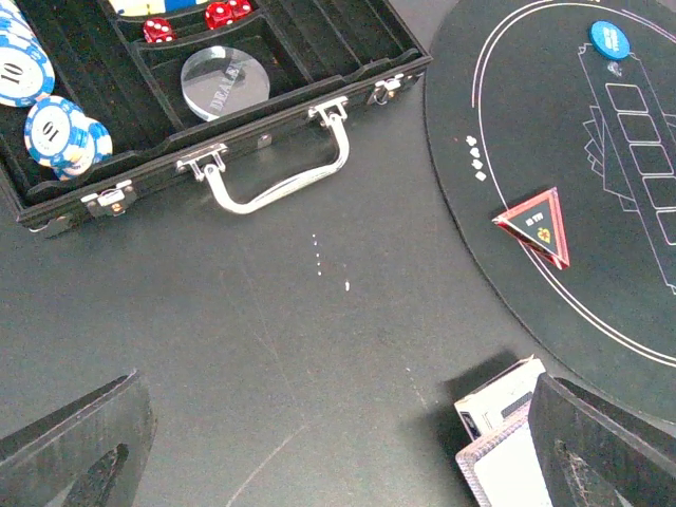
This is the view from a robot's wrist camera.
Work out how much the end effector should move sideways and vertically to point at the black case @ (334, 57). Give it in centimeters.
Answer:
left by 0.8, up by 7.3
The red triangle marker: nearer than 60 centimeters to the end effector's fingertips? (yes/no)
Answer:
Yes.
what's the forward distance to the black case from the fingertips along the approach axis
Give it in centimeters. Just the number.
Answer:
28.5
